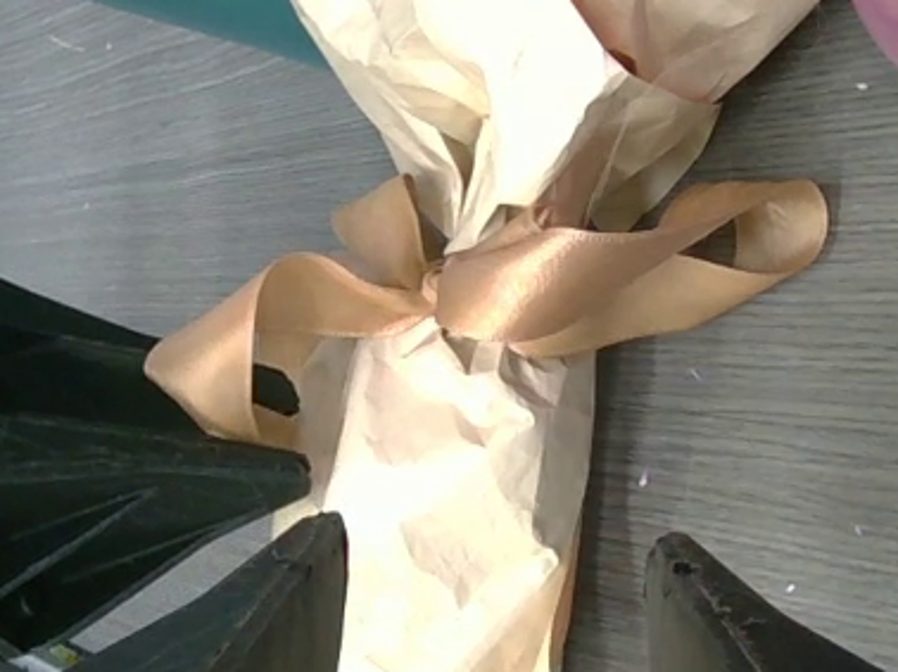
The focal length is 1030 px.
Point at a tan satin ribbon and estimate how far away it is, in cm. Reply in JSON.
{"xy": [559, 290], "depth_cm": 20.1}
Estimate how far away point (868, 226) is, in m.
0.23
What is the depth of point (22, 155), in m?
0.52
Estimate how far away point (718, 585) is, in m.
0.12
